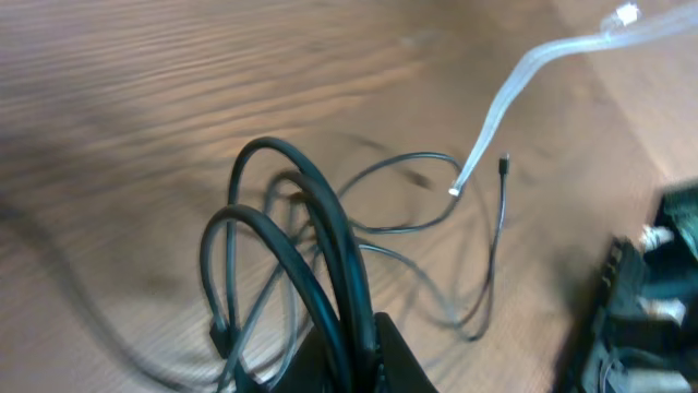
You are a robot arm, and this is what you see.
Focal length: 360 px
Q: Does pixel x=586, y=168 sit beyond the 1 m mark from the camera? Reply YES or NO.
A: NO
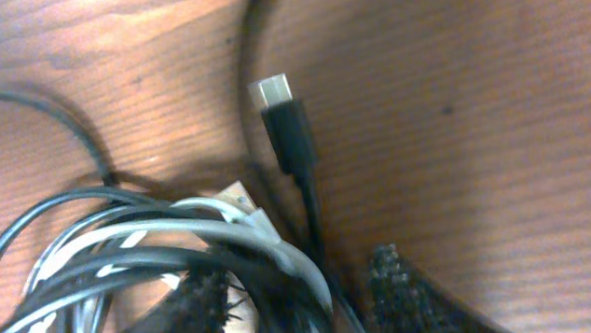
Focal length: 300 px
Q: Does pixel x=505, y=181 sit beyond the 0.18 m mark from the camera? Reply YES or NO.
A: NO
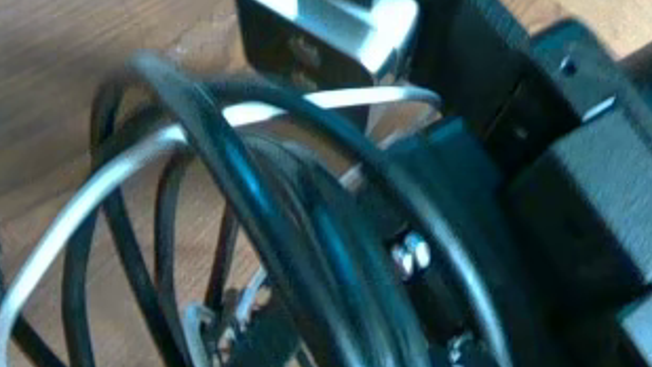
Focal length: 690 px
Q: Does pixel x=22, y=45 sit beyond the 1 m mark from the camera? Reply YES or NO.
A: NO
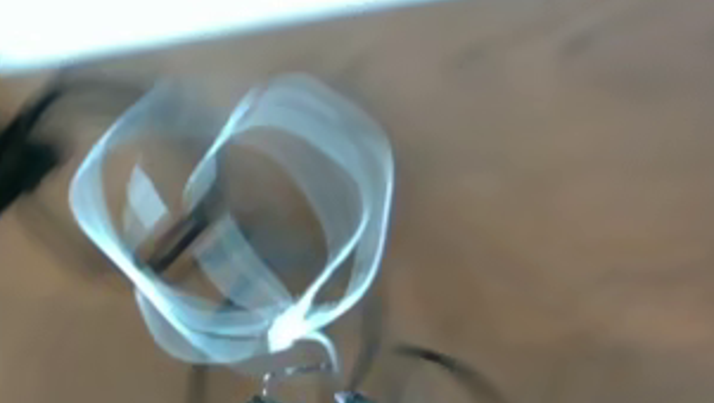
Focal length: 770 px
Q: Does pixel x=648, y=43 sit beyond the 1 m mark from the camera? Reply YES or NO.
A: NO
